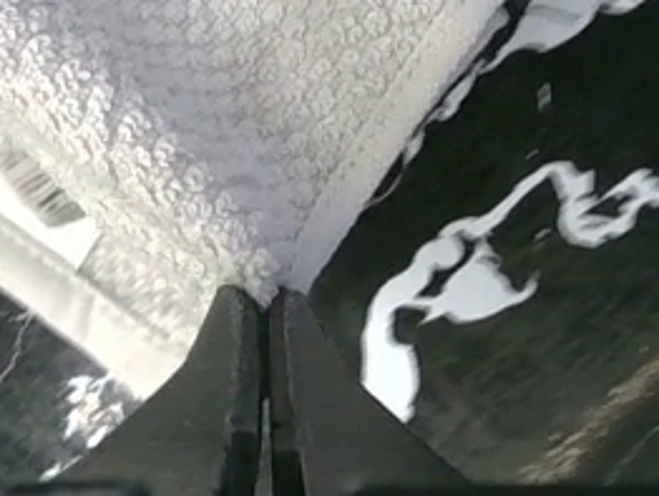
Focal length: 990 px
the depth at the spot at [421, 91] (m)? about 0.185 metres
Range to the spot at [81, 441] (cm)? about 23.1 centimetres
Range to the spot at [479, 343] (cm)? about 21.8 centimetres
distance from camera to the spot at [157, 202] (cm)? about 16.9 centimetres
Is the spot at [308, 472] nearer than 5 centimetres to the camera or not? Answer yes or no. no
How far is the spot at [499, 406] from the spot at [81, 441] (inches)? about 3.8 inches
